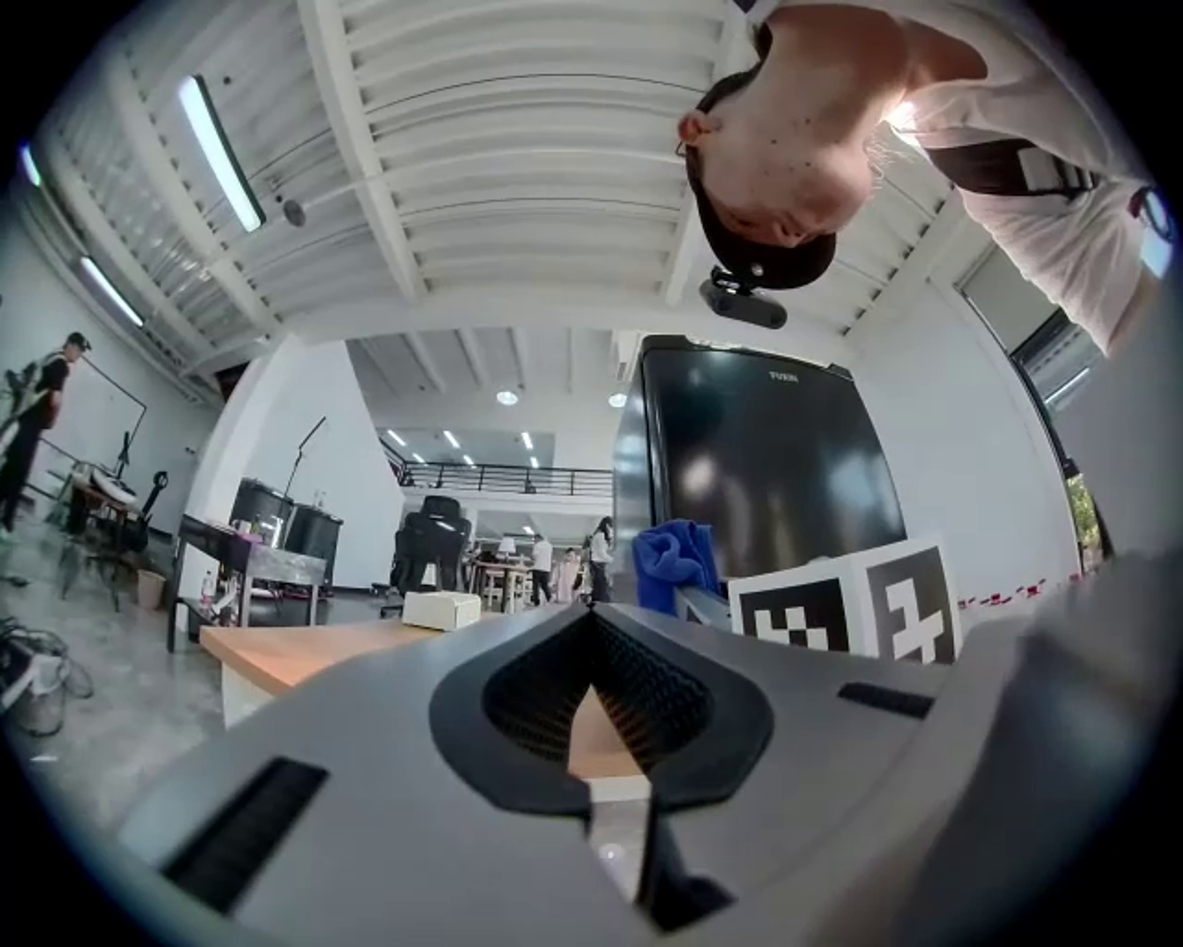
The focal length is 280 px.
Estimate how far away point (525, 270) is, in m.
1.81
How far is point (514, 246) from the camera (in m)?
1.62
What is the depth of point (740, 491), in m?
0.30
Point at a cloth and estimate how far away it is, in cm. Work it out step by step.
Location: (671, 553)
Opposite edges: (636, 572), (714, 563)
Apparent span = √((714 − 636)² + (572 − 563)²) = 79 px
Actual span ≈ 6.9 cm
Distance from the camera = focal length × actual span ÷ apparent span = 280 × 6.9 ÷ 79 = 24.5 cm
